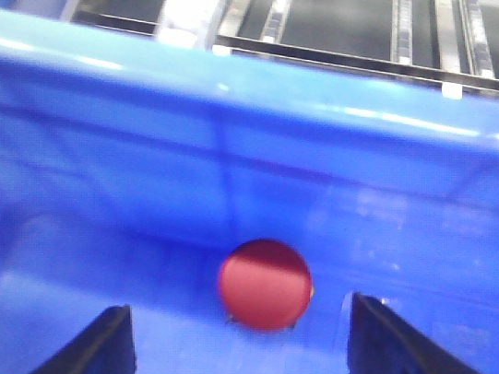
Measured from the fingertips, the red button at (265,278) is 6.3cm away.
